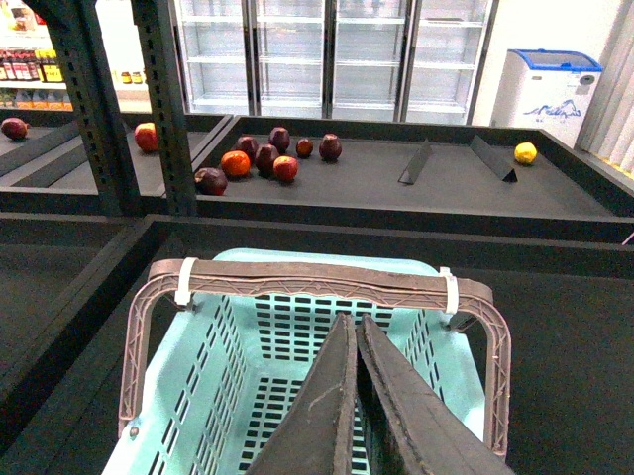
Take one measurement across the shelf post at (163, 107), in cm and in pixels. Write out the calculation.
Real size ≈ 6.0 cm
Edge pixels: (151, 109), (182, 105)
Size in pixels = √((182 − 151)² + (109 − 105)²) = 31 px
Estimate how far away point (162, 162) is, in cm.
78.9
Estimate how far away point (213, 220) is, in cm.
84.3
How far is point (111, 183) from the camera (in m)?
0.831
